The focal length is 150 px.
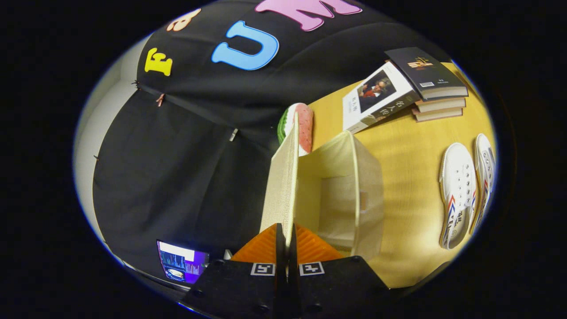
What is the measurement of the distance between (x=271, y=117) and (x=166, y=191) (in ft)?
2.975

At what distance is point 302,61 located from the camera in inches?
20.48

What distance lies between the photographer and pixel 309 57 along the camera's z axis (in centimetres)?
48.9

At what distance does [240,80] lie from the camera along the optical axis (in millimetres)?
664

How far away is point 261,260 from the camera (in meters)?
0.075

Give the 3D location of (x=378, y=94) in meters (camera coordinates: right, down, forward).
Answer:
(0.242, -0.215, 0.285)

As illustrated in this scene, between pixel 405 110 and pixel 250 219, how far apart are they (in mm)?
1121

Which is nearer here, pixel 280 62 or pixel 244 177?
pixel 280 62

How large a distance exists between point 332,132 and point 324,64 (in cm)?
40.5

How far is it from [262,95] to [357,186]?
0.811m

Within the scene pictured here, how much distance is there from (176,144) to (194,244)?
2.576 feet

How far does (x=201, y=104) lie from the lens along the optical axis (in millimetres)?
827

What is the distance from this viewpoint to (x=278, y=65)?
557 millimetres

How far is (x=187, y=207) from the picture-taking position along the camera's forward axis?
29.06 inches

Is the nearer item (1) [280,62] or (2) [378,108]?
(2) [378,108]

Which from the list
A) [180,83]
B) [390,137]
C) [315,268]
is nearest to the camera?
[315,268]

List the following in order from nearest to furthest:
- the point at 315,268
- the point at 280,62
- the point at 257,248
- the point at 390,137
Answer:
1. the point at 315,268
2. the point at 257,248
3. the point at 390,137
4. the point at 280,62

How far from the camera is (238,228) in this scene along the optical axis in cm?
90.7

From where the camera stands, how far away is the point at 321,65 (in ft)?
1.720

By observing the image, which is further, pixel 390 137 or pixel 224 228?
pixel 224 228

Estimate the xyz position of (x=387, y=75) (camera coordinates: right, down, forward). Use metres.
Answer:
(0.272, -0.280, 0.243)

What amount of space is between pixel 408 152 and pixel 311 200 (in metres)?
0.313

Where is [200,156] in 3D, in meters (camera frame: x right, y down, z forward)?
(-0.589, -0.067, 0.858)
